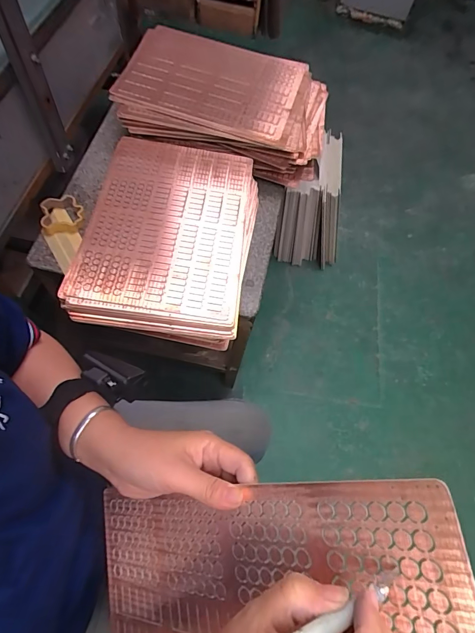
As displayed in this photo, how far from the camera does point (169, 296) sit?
1.797ft

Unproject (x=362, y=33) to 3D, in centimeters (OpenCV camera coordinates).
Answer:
(62.4, -141.9, 186.9)

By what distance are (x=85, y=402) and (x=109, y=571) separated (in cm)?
17.4

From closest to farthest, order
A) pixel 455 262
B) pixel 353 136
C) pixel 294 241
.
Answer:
1. pixel 294 241
2. pixel 455 262
3. pixel 353 136

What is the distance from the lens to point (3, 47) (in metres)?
0.50

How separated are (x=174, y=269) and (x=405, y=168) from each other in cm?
133.7

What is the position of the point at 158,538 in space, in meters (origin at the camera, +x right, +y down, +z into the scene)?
(-0.071, 0.200, 0.336)

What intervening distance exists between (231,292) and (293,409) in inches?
25.81

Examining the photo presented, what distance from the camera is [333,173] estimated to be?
1.05m

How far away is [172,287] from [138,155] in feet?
0.88

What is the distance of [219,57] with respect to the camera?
29.90 inches

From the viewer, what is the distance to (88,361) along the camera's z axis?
38.9 cm

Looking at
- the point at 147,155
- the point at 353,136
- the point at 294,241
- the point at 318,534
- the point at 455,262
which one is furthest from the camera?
the point at 353,136

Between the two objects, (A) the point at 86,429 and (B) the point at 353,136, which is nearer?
(A) the point at 86,429

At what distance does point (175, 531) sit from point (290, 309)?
3.116ft

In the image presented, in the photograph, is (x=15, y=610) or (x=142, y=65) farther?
(x=142, y=65)

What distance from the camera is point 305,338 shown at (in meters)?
1.18

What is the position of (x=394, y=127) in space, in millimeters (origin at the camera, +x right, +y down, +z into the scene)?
(664, -804, 1584)

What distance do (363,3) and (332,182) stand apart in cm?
155.4

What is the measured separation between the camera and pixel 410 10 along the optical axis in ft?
6.20

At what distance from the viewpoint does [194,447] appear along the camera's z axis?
30.8 cm

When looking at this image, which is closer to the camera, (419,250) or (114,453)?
(114,453)

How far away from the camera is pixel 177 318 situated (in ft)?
1.77
